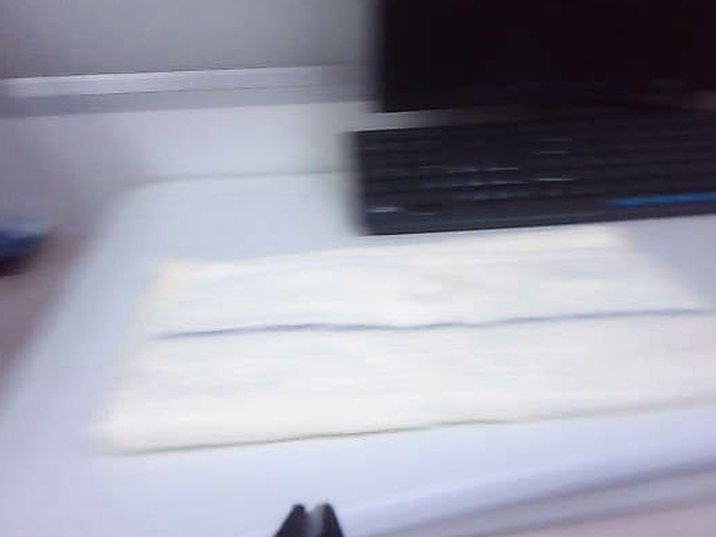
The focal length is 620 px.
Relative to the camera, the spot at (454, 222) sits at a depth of 49.0 centimetres.
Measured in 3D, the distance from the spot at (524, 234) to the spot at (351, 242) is 13.7 centimetres.
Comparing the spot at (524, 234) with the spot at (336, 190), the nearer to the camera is the spot at (524, 234).
